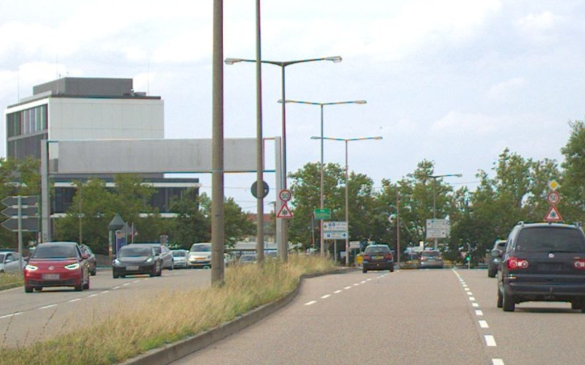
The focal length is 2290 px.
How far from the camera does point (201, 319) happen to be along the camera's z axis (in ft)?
90.4

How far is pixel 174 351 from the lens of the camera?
80.4 ft

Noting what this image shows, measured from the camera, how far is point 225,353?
27.5 m

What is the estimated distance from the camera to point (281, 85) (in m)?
75.6

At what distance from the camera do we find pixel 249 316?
3358 cm

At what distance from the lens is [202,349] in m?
26.7

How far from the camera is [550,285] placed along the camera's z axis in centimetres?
4278
